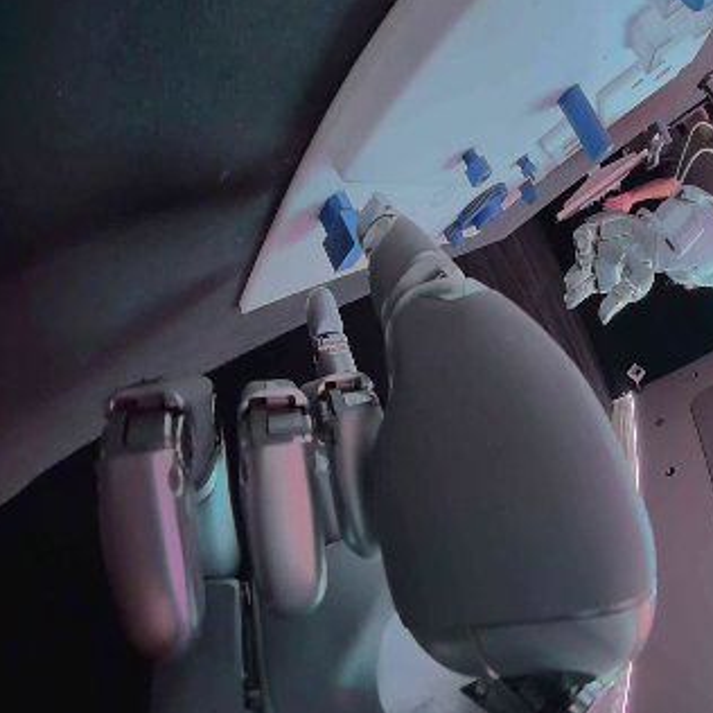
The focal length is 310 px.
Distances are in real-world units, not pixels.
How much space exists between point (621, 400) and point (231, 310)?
3699mm

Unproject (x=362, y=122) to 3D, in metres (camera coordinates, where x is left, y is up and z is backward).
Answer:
(0.000, 0.066, -0.097)

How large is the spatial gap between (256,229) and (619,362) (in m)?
3.668

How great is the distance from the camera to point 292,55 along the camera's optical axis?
7.3cm

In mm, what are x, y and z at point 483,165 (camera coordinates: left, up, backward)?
(-64, 80, -137)

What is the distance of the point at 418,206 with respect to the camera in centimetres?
21.1

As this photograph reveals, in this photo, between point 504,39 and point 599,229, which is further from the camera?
point 599,229

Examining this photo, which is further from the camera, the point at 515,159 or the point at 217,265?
the point at 515,159

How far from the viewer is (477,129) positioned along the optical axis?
13.1 cm

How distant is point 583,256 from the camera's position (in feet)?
0.963

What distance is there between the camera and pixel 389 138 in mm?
106

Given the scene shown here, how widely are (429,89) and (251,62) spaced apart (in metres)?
0.059

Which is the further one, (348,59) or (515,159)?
(515,159)

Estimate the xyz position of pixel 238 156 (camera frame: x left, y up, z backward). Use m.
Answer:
(0.044, 0.056, -0.097)

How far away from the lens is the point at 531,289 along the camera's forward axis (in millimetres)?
1599

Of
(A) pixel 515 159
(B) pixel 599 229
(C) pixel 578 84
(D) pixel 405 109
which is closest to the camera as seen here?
(D) pixel 405 109

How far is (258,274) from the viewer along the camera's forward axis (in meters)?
0.172

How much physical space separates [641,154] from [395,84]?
5.848 ft

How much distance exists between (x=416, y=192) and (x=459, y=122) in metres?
0.071

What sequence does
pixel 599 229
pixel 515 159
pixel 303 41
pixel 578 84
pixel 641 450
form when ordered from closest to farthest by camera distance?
pixel 303 41
pixel 578 84
pixel 515 159
pixel 599 229
pixel 641 450

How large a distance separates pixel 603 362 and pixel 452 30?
367.3cm

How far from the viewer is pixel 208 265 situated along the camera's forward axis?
142 millimetres

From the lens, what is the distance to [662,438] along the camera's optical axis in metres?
1.607
